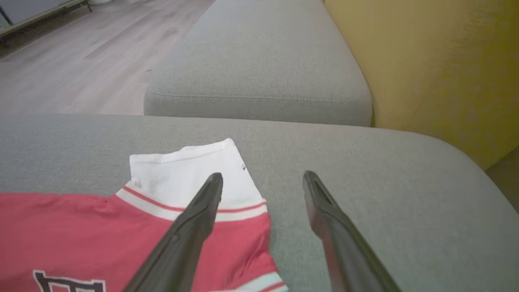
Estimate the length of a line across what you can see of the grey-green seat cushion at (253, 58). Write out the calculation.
True size: about 49.1 cm
Endpoints: (170, 54), (357, 63)
Apparent size = sqrt((357 - 170)^2 + (63 - 54)^2) = 187 px
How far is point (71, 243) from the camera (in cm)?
17.8
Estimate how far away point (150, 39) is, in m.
1.52
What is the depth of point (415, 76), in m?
0.36
